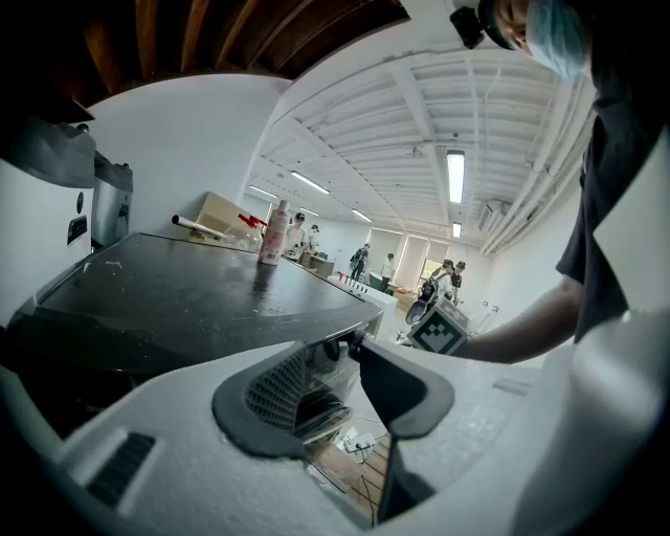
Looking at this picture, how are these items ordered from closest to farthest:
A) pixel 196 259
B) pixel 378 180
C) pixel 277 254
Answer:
pixel 196 259 < pixel 277 254 < pixel 378 180

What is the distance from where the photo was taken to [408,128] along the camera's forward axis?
1477 millimetres

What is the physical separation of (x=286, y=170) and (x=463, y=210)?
444.5 centimetres

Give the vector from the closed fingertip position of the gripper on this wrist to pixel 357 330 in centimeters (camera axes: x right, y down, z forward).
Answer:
(3.0, 6.1, 16.0)

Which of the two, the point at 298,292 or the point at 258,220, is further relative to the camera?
the point at 258,220

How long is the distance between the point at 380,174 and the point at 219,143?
9.235 ft

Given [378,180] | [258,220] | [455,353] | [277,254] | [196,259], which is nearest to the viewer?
[455,353]

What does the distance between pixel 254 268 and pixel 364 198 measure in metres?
4.430

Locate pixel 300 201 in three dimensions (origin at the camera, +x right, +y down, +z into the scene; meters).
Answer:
(-1.115, -2.051, 4.759)

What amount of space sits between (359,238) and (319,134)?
2974 mm

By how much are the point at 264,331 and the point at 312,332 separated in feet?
0.206

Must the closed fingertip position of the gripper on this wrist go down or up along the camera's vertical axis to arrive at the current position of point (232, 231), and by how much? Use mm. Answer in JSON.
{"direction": "up", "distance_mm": 250}

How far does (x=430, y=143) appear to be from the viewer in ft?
4.442

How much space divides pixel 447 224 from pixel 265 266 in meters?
4.596

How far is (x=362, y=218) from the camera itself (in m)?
4.559

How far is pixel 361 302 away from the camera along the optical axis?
1.334ft

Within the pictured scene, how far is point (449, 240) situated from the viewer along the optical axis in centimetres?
410.6

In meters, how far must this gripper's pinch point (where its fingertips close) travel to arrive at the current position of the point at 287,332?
0.104

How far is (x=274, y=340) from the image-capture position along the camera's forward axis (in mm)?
160

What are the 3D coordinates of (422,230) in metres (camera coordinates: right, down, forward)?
(2.519, -1.035, 4.257)

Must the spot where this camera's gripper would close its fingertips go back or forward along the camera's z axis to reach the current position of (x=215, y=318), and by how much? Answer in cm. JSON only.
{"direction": "forward", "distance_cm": 4.4}

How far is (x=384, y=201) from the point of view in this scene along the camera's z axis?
13.574ft

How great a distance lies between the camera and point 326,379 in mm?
224

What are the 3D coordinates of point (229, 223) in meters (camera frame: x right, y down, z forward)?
(-0.880, -0.353, 1.148)

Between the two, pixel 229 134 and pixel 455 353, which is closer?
pixel 455 353

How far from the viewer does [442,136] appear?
53.94 inches

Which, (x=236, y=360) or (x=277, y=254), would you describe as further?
(x=277, y=254)
